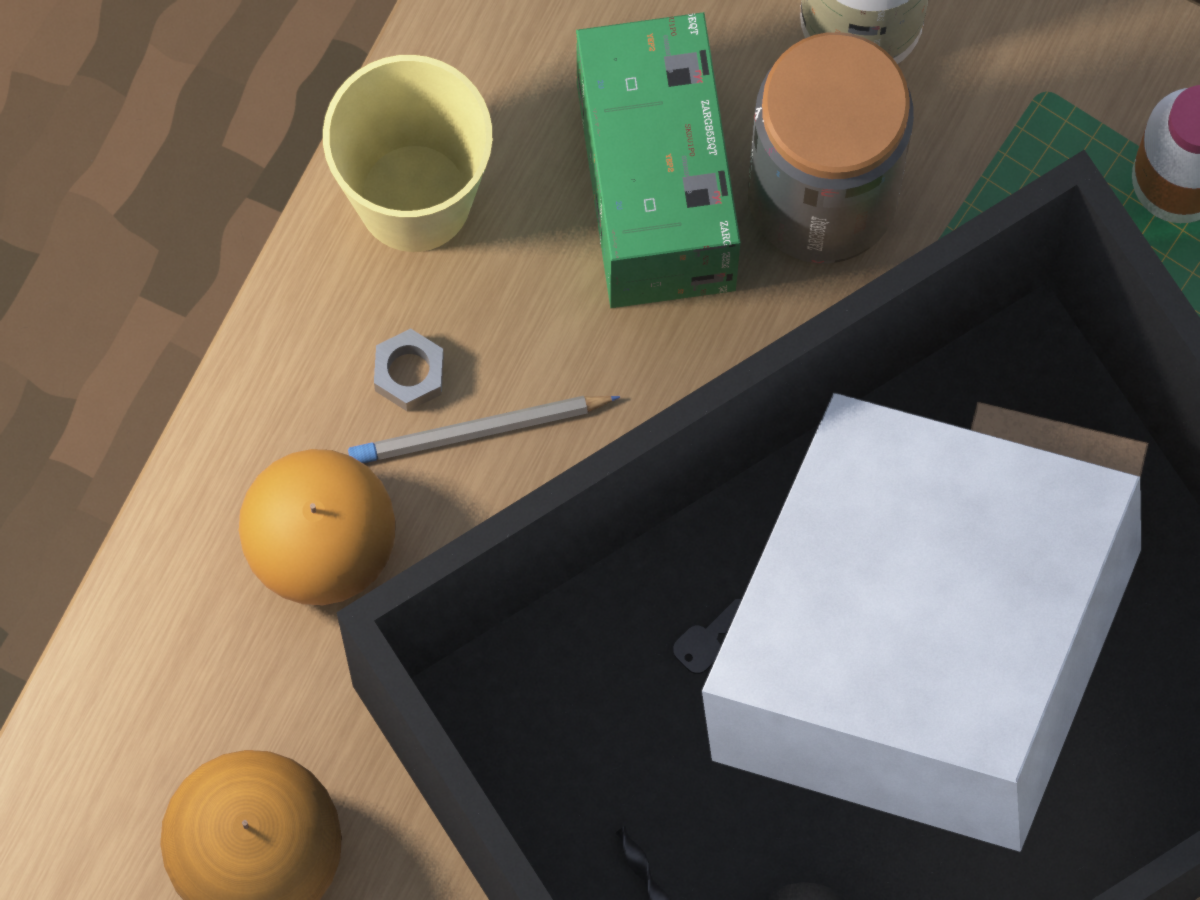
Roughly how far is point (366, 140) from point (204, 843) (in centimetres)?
35.7

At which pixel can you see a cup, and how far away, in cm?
[409, 148], 264.6 cm

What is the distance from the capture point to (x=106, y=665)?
258.9 cm

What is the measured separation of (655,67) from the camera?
101.15 inches

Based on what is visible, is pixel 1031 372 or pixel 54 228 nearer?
pixel 1031 372

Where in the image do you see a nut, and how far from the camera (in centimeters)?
(401, 348), 261.3 centimeters

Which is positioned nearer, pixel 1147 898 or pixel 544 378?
pixel 1147 898

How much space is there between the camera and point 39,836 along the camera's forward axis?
8.431 feet

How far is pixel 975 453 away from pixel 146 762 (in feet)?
1.412

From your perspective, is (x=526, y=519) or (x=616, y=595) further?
(x=616, y=595)

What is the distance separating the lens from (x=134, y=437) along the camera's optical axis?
345.4 centimetres

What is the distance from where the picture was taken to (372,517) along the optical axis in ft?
8.355

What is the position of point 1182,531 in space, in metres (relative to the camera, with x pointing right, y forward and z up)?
(0.278, 2.601, -0.039)

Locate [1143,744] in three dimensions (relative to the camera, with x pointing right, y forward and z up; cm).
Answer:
(25.7, 257.7, -13.9)

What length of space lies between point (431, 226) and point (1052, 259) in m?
0.296

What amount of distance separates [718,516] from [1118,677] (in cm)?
20.5

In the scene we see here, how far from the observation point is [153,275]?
3.479 m

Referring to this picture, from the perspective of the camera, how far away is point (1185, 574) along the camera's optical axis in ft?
8.518

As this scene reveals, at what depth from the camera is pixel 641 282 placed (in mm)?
2592
